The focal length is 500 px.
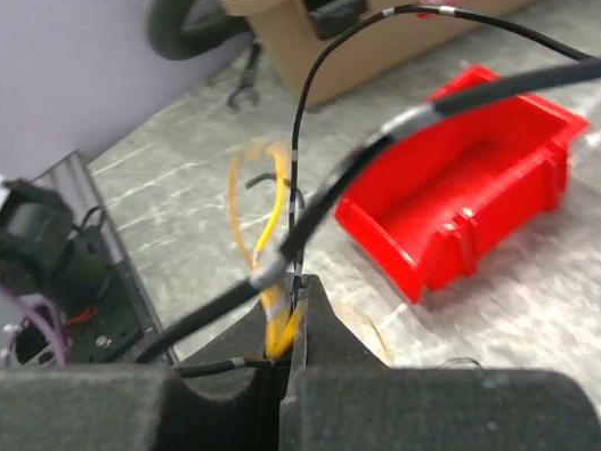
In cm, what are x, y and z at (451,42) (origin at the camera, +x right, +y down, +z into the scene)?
(18.0, -21.8, 58.2)

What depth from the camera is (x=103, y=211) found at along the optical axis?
638 millimetres

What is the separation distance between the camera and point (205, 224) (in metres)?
0.56

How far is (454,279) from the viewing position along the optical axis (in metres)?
0.41

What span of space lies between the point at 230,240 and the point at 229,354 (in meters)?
0.45

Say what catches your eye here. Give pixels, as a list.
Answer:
- black strand [417,115]
- yellow strand [278,292]

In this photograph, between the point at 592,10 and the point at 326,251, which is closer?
the point at 326,251

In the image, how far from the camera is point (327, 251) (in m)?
0.47

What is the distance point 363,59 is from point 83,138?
0.45 m

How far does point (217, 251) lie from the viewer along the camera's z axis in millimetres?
530

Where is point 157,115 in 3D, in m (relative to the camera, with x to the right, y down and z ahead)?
(-0.211, -0.162, 0.739)

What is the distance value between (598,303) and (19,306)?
58.8 cm

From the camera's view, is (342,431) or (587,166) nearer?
(342,431)

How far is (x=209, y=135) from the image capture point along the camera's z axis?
659mm

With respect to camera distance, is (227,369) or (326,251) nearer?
(227,369)

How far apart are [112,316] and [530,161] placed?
1.381ft

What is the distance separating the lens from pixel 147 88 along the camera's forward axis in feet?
2.48

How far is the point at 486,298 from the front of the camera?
0.39 m
